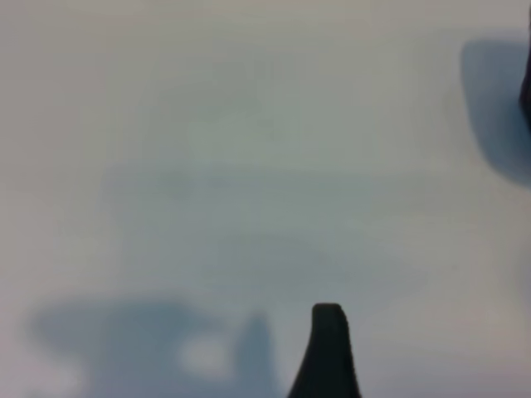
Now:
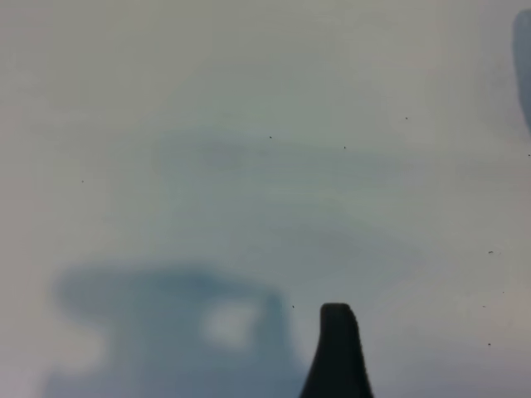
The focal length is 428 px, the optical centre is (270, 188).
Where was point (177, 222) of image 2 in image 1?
[158, 254]
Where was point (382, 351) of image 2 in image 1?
[360, 364]
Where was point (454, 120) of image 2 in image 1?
[411, 142]
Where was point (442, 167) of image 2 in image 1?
[404, 186]
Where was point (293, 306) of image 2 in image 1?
[273, 327]
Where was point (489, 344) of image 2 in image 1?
[457, 349]
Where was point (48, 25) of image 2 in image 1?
[23, 72]
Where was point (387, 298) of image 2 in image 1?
[361, 313]
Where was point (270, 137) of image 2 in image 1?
[243, 167]
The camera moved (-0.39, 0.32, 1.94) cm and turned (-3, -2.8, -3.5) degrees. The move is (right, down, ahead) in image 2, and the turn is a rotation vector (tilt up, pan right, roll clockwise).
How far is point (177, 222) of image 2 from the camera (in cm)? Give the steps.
Match in image 1: (158, 254)
Lens distortion: small
Without the rotation = (158, 254) rotated by (3, 2.8, 3.5) degrees = (178, 224)
Disparity in y = 224 - 222 = 2 px, too small to triangulate
Depth ≈ 30.9 cm
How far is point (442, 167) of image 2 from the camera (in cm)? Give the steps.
Match in image 1: (404, 186)
Lens distortion: small
Without the rotation = (404, 186) rotated by (3, 2.8, 3.5) degrees = (428, 172)
Disparity in x = 428 - 442 = -14 px
Pixels from centre = 428 - 270 = 158 px
Depth = (focal length * move right - pixels from centre * move ahead) / disparity = (428 * (-0.39) - 158 * 1.94) / (-14) = (-166.92 - 306.52) / (-14) = -473.44 / (-14) = 33.8 cm
